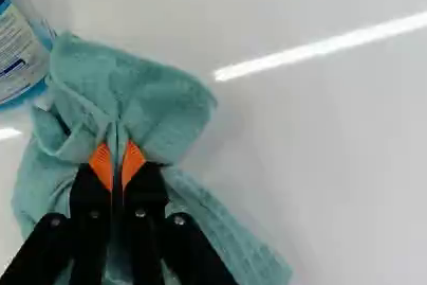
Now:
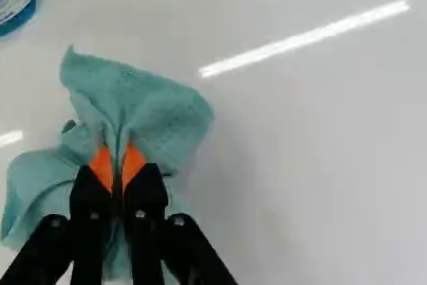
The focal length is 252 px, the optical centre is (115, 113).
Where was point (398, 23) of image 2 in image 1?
out of view
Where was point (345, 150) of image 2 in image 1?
out of view
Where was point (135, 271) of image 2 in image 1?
on the gripper
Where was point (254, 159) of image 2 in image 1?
out of view
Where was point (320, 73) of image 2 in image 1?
out of view
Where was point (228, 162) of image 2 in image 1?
out of view
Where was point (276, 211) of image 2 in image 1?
out of view
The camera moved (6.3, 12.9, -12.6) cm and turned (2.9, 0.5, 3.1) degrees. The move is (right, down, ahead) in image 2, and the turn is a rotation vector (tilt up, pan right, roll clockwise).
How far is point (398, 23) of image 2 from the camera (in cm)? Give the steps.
Match in image 1: out of view, so can't triangulate
Depth by eye ≈ 26.7 cm
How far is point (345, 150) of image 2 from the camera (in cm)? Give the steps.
Match in image 1: out of view, so can't triangulate
Depth by eye ≈ 24.0 cm
